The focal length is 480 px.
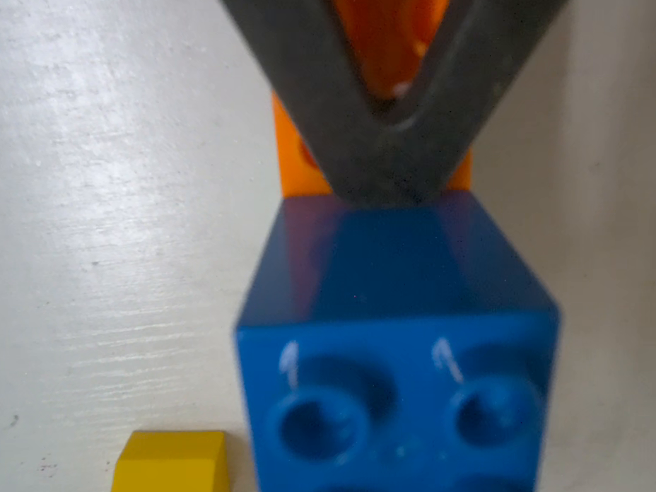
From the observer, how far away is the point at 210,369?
0.165m

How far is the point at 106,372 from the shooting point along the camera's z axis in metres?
0.165

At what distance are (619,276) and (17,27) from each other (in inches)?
7.41

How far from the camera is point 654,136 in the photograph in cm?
13.8

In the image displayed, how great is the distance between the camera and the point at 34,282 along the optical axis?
0.501ft

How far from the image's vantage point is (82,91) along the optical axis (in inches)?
5.24

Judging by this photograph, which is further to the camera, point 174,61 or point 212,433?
point 212,433

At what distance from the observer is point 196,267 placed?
15.1 cm

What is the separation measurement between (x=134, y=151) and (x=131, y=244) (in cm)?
2.6

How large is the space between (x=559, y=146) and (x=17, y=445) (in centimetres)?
20.5

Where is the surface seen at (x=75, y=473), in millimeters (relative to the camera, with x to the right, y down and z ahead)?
(-91, 79, 181)

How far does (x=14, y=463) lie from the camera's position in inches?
7.02

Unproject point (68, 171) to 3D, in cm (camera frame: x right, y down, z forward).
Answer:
(-7.0, -1.9, 14.0)

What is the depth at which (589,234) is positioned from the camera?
0.149 meters

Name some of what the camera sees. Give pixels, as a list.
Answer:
- blue brick (394, 386)

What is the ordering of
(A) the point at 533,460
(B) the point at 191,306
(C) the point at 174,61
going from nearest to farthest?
1. (A) the point at 533,460
2. (C) the point at 174,61
3. (B) the point at 191,306

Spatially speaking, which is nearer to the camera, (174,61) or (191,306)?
(174,61)

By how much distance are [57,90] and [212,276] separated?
0.199 feet
